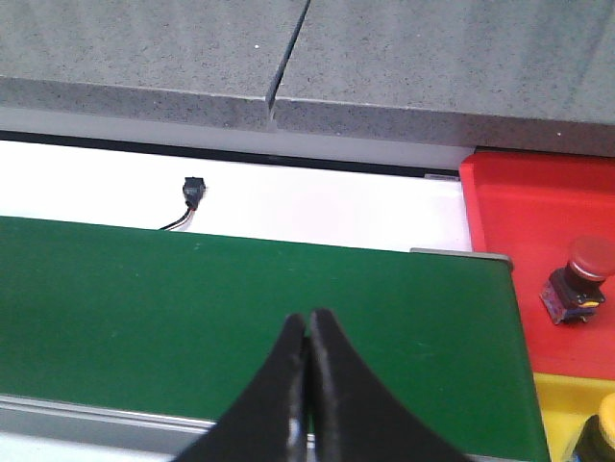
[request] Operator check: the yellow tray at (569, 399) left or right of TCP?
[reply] I'd say right.
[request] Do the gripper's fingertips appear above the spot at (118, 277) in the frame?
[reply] No.
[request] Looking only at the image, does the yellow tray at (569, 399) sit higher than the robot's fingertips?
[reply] No.
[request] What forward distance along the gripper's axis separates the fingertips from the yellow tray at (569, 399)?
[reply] Still 7.3in.
